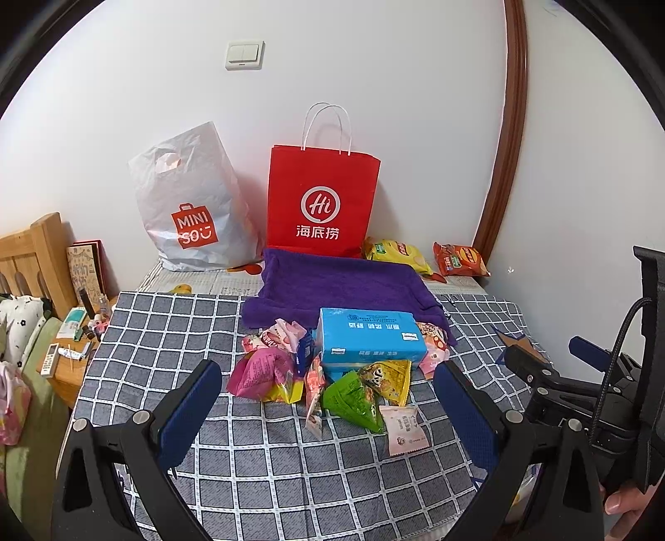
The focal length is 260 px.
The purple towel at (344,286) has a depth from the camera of 55.1 cm.
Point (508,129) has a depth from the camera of 53.7 cm.
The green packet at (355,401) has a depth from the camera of 28.3 cm.
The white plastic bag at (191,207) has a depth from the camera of 44.3 cm.
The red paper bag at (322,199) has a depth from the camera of 52.7 cm.
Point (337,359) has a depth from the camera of 34.4 cm.
